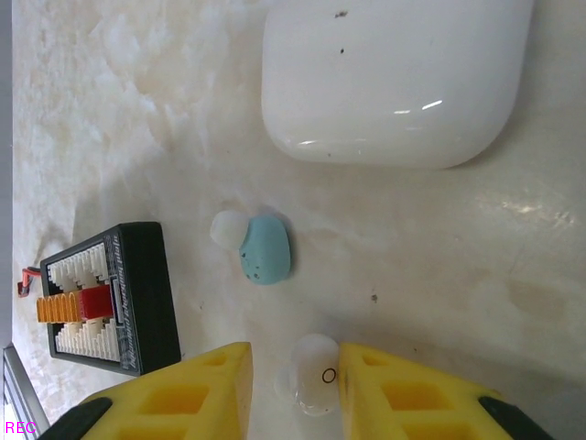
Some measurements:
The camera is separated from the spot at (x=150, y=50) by 16.8cm.
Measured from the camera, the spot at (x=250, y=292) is 12.9cm away.
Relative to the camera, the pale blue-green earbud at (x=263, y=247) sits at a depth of 10.6cm.
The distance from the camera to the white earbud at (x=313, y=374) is 9.4cm.
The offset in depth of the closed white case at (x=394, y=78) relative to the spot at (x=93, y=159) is -15.5cm.
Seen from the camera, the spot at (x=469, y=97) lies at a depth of 6.1cm.
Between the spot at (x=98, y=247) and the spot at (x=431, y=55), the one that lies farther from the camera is the spot at (x=98, y=247).
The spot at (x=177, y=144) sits 15.6cm from the camera.
